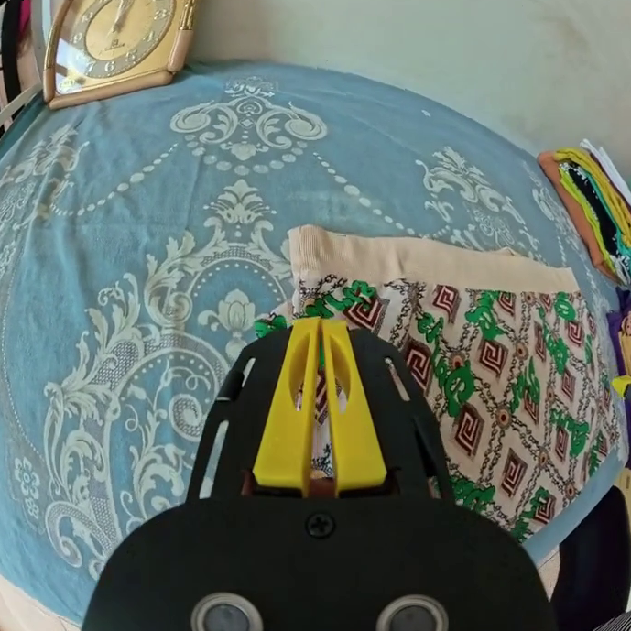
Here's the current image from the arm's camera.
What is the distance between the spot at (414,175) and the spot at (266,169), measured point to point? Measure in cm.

The distance is about 26.5cm.

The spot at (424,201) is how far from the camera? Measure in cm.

That's 39.0cm.

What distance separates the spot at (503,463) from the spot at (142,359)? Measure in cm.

Around 42.0cm.

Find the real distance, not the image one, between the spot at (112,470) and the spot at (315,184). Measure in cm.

It's about 42.8cm.

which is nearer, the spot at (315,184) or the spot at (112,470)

the spot at (112,470)

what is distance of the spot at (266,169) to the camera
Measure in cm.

It's roughly 34.7cm from the lens.

